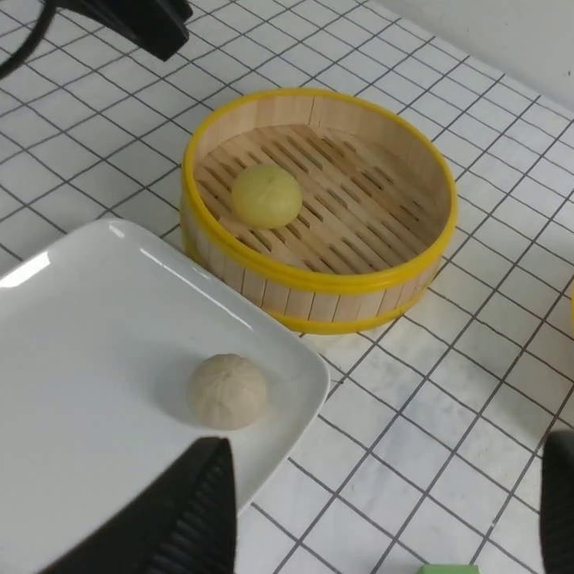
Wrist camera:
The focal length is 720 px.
Would a 0.4 metres slot accommodate the basket at x=336, y=269 widthwise? (yes/no)
yes
Do you know how wide the yellow bun at x=265, y=186 is (metres)?
0.055
What's the straight distance from the yellow bun at x=265, y=186 over to the basket at x=336, y=269 (metres)?
0.085
